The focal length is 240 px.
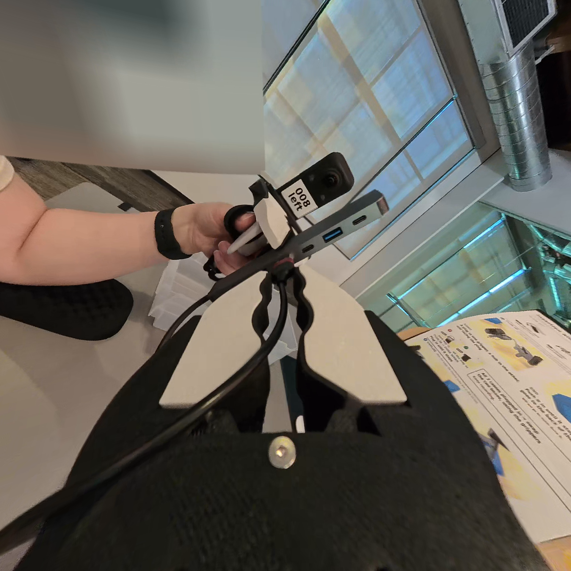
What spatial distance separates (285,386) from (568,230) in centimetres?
317.4

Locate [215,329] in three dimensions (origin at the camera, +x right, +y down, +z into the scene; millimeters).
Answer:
(-26, 16, 87)

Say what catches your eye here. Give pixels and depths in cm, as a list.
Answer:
- red-collared black USB plug (283,266): 14.3 cm
- slim dark-grey metal USB hub (327,235): 14.7 cm

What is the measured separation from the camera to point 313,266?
3.544 metres

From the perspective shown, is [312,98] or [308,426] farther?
[312,98]

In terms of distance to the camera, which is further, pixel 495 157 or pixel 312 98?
pixel 495 157

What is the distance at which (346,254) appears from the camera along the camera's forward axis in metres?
3.621

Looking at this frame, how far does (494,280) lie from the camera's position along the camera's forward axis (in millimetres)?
4562

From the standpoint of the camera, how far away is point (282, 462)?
5.0cm

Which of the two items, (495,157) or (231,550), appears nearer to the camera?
(231,550)

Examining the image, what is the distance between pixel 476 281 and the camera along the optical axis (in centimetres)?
449.7

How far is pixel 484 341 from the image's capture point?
429 mm

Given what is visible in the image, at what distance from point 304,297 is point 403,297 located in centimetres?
476.2

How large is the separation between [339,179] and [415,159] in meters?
3.445

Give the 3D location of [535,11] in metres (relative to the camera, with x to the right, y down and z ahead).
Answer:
(1.655, -1.815, 1.587)

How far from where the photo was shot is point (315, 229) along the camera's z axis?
0.500ft

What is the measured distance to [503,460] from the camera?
1.037ft

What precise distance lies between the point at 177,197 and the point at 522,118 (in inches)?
131.95
